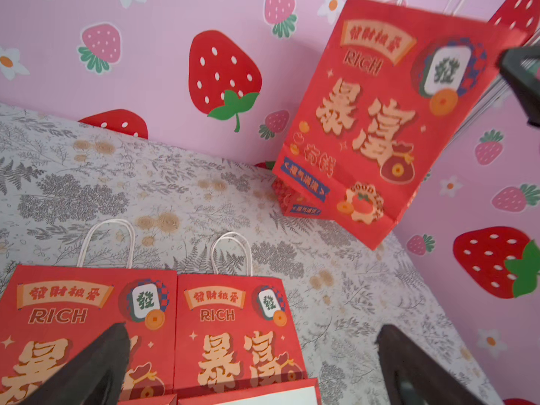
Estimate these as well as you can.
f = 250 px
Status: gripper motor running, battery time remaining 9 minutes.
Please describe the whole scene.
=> Red paper bags with Chinese characters and the word RICH lie on a surface with a grey and tan floral pattern, and another red bag is raised at the upper right next to a dark object at the edge of the photo. Behind them is a pink backdrop printed with strawberries and small white flowers. Part of a red-edged item with a white area shows at the bottom.
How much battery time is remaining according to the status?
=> 9 minutes
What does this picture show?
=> It shows red paper bags with Chinese lettering on a floral-patterned surface, in front of a pink strawberry-print backdrop.
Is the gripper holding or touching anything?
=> The dark gripper jaws at the bottom edge don't appear to be holding anything.
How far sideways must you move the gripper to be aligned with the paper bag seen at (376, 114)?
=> 15.2 centimetres right
